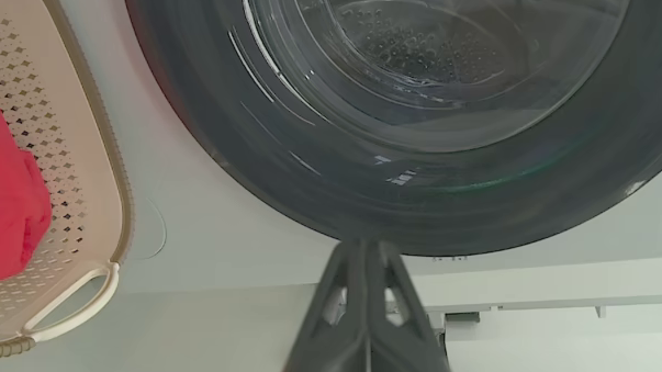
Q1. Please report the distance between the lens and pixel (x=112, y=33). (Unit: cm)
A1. Approx. 50.6 cm.

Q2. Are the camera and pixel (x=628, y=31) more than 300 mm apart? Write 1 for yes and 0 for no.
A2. 1

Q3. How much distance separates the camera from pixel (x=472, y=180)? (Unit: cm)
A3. Approx. 48.5 cm.

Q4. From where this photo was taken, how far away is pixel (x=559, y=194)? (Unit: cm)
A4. Approx. 46.0 cm.

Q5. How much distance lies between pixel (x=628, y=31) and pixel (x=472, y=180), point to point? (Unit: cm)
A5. Approx. 17.6 cm.

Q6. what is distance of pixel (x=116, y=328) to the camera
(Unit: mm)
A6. Approx. 796 mm.

